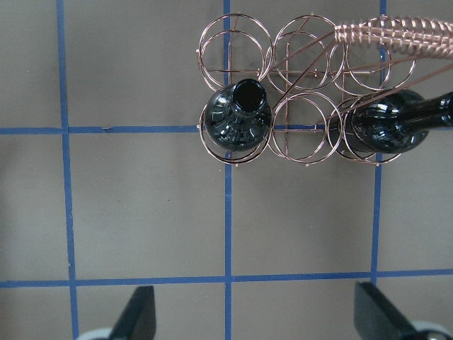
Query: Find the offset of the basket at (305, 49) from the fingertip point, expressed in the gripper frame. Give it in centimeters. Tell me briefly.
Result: Estimate: 10.4 cm right, 20.9 cm up and 35.6 cm forward.
